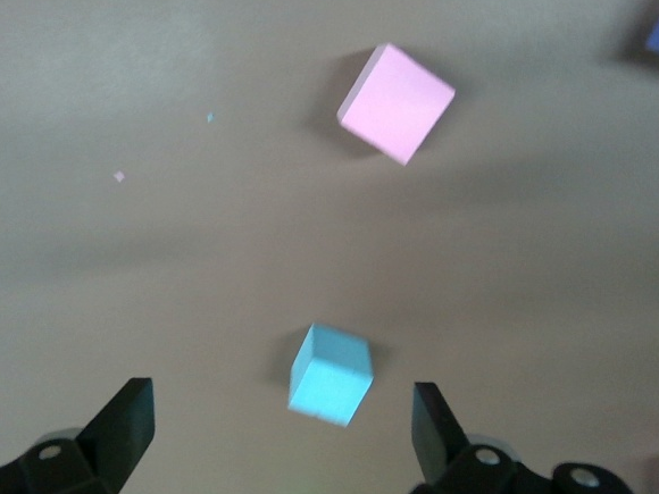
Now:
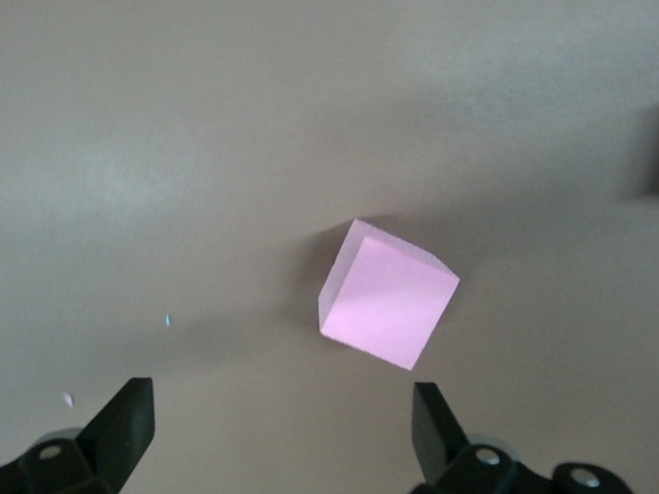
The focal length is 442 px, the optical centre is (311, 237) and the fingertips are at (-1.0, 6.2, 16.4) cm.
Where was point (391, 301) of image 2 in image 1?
[399, 102]
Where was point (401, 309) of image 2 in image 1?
[406, 110]
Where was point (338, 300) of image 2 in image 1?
[357, 98]
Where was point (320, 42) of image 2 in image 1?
out of view
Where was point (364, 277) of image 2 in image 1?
[381, 80]
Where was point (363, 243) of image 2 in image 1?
[383, 53]
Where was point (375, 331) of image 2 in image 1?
[383, 125]
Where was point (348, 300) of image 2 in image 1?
[365, 98]
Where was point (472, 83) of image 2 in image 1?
out of view
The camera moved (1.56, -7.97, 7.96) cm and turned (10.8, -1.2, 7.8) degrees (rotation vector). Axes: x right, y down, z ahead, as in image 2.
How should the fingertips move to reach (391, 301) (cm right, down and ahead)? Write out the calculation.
In image 1: (399, 102)
Lens distortion: small
Corrected for the turn = (399, 102) rotated by (-10.8, 1.2, -7.8) degrees = (392, 178)
Parallax in y = 178 - 301 = -123 px
Pixels from centre = 178 - 237 = -59 px
Depth = (focal length * move down - pixels from centre * move ahead) / parallax = (442 * (-7.97) - (-59) * 7.96) / (-123) = (-3522.74 - (-469.64)) / (-123) = -3053.1 / (-123) = 24.8 cm
Right of the camera = (x - centre x) * depth / focal length = (391 - 311) * 24.8 / 442 = 4.5 cm
Down from the camera = (y - centre y) * depth / focal length = (301 - 237) * 24.8 / 442 = 3.6 cm
From the fingertips = (right, down, depth) - fingertips = (4.5, 3.6, 24.8) - (-1.0, 6.2, 16.4) = (5.5, -2.6, 8.4) cm
Is that point where the fingertips would close? no
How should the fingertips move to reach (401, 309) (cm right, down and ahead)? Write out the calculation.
In image 1: (406, 110)
Lens distortion: small
Corrected for the turn = (406, 110) rotated by (-10.8, 1.2, -7.8) degrees = (400, 184)
Parallax in y = 184 - 309 = -125 px
Pixels from centre = 184 - 237 = -53 px
Depth = (focal length * move down - pixels from centre * move ahead) / parallax = (442 * (-7.97) - (-53) * 7.96) / (-125) = (-3522.74 - (-421.88)) / (-125) = -3100.86 / (-125) = 24.8 cm
Right of the camera = (x - centre x) * depth / focal length = (401 - 311) * 24.8 / 442 = 5.0 cm
Down from the camera = (y - centre y) * depth / focal length = (309 - 237) * 24.8 / 442 = 4.0 cm
From the fingertips = (right, down, depth) - fingertips = (5.0, 4.0, 24.8) - (-1.0, 6.2, 16.4) = (6.0, -2.2, 8.4) cm
Is that point where the fingertips would close? no
